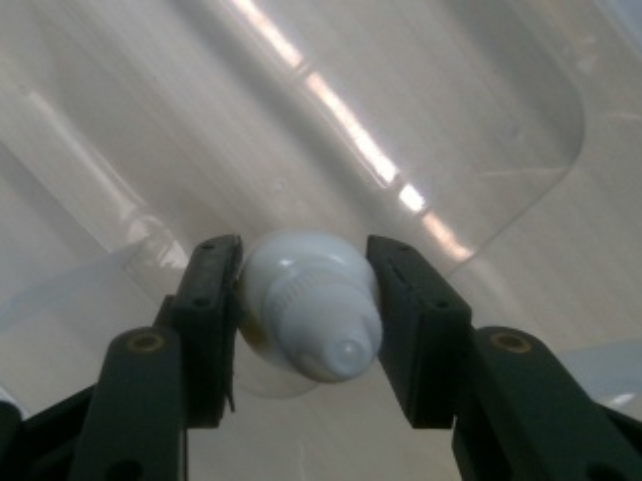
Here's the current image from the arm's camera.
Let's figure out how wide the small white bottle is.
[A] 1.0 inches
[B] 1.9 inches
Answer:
A
